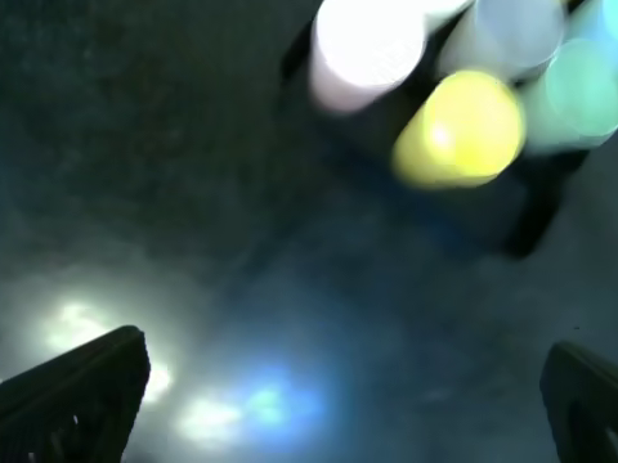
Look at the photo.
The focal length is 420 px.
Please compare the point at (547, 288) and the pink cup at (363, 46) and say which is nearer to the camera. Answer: pink cup at (363, 46)
